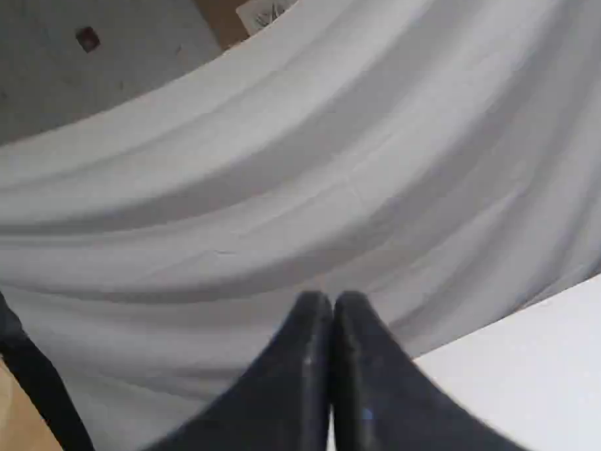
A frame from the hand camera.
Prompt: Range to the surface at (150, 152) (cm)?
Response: About 112.1cm.

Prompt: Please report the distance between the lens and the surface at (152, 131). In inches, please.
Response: About 44.0in.

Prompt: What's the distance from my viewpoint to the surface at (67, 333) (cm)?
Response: About 125.8cm.

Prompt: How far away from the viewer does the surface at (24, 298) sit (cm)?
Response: About 125.2cm.

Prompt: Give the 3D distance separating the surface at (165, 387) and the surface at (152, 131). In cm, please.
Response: About 56.4cm.

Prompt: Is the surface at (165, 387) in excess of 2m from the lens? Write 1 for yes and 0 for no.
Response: 0

